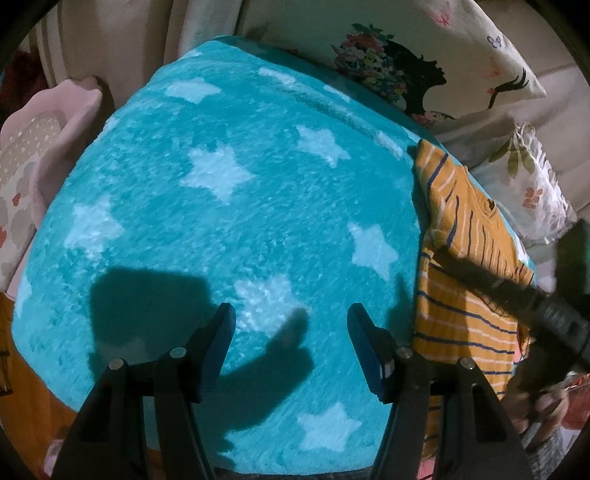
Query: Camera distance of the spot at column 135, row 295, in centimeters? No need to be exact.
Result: 12 centimeters
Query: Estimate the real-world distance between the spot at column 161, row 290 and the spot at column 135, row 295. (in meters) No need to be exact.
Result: 0.02 meters
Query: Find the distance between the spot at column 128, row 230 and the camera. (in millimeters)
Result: 129 millimeters
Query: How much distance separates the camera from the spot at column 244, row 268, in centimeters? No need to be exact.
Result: 15 centimeters
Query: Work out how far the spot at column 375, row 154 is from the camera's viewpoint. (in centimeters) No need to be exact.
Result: 24 centimeters
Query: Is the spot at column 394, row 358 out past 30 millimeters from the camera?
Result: yes
